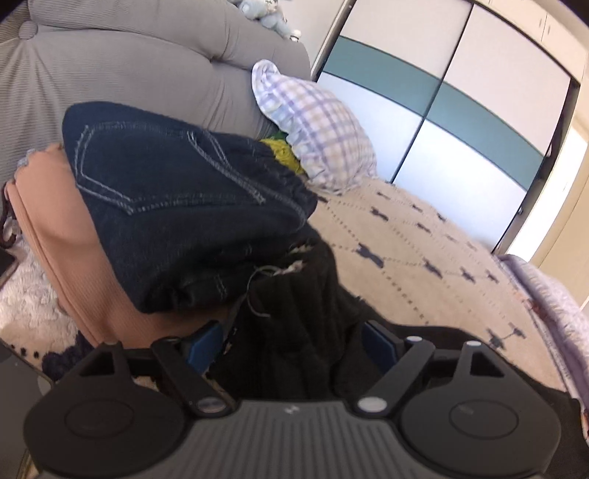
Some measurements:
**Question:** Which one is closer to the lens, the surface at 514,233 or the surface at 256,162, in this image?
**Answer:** The surface at 256,162.

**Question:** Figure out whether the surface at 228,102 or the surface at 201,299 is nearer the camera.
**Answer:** The surface at 201,299.

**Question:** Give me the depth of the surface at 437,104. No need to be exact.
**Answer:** 129 cm.

